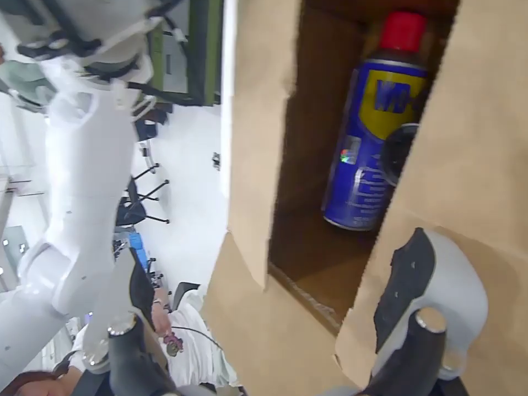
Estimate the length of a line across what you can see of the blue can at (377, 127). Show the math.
Real size: about 15.6 cm
Edges: (354, 229), (395, 53)
Apparent size = sqrt((395 - 354)^2 + (229 - 53)^2) = 181 px
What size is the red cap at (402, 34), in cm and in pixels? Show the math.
Real size: about 3.1 cm
Edges: (400, 50), (406, 11)
Apparent size = sqrt((406 - 400)^2 + (50 - 11)^2) = 39 px
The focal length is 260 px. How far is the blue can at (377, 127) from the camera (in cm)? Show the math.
Distance from the camera = focal length * real size / apparent size = 260 * 15.6 / 181 = 22.4 cm
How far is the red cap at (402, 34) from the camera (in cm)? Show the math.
Distance from the camera = focal length * real size / apparent size = 260 * 3.1 / 39 = 20.7 cm
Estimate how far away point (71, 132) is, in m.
0.275
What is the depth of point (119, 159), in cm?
32.4
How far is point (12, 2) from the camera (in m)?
0.116
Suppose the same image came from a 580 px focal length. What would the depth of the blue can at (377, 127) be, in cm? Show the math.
Distance from the camera = focal length * real size / apparent size = 580 * 15.6 / 181 = 50.0 cm
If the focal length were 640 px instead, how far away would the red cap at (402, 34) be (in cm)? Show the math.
Distance from the camera = focal length * real size / apparent size = 640 * 3.1 / 39 = 50.9 cm
